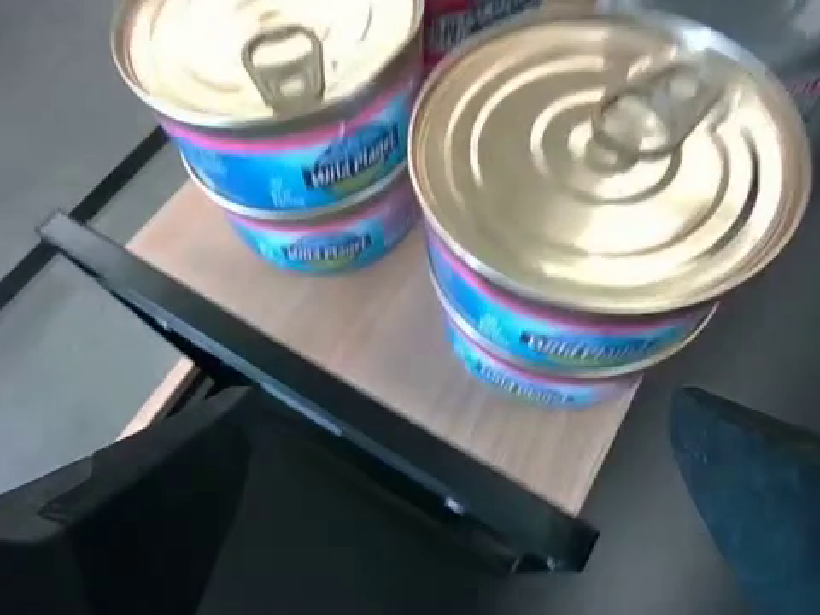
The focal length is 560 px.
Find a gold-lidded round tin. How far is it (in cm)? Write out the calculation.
Position in the image: (612, 161)
Edges: (411, 142), (810, 181)
Apparent size = sqrt((810 - 411)**2 + (181 - 142)**2) = 401 px
Actual size ~ 9.0 cm
Distance from the camera = focal length * actual size / apparent size = 560 * 9.0 / 401 = 12.6 cm
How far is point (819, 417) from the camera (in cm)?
31.5
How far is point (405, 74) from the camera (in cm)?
15.0
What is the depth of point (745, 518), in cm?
8.5
